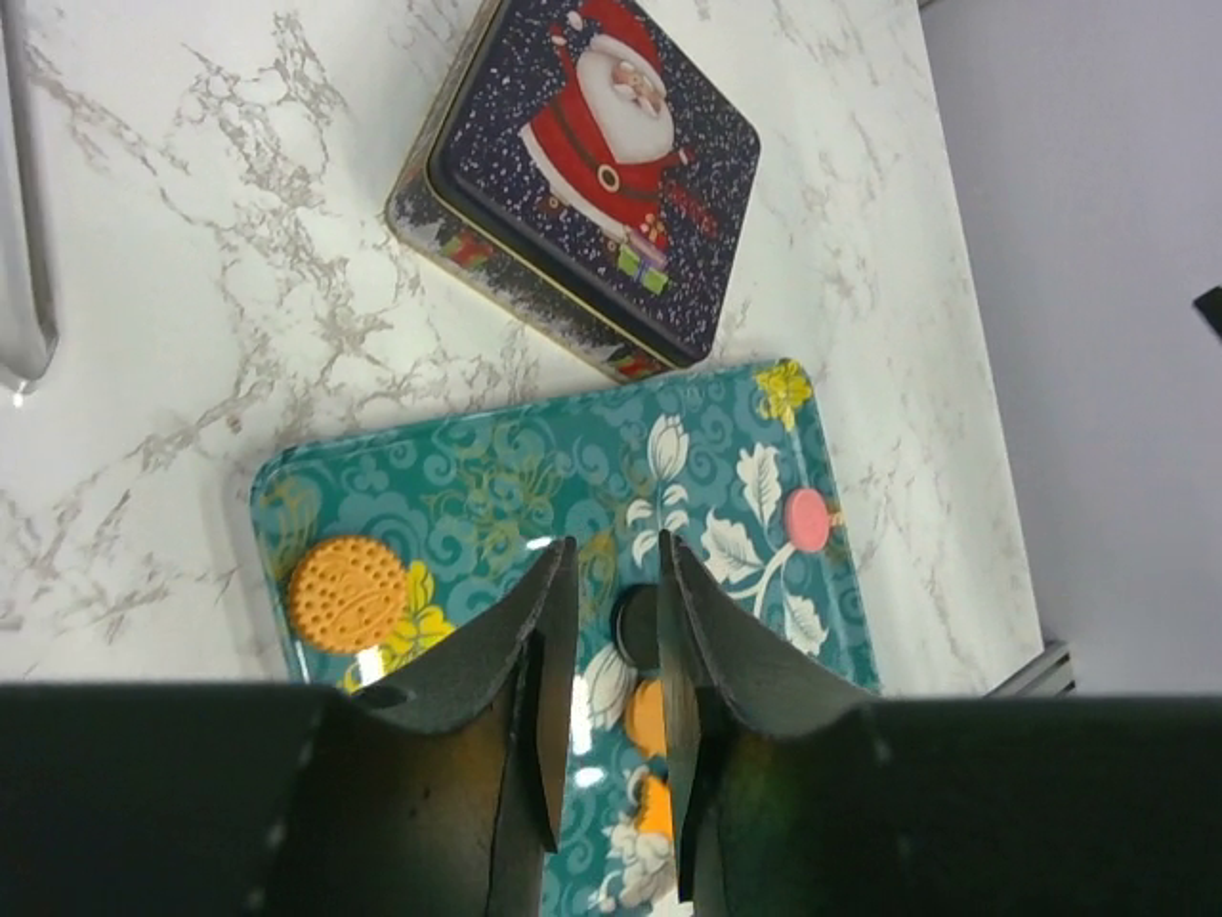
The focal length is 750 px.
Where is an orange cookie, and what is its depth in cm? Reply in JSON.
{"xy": [350, 583], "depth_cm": 30.5}
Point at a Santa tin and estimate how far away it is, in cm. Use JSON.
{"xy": [579, 172], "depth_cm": 35.0}
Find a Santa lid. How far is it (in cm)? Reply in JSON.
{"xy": [625, 39], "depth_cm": 38.4}
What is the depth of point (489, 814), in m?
0.071
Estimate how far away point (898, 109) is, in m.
0.718
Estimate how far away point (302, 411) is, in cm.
31.7
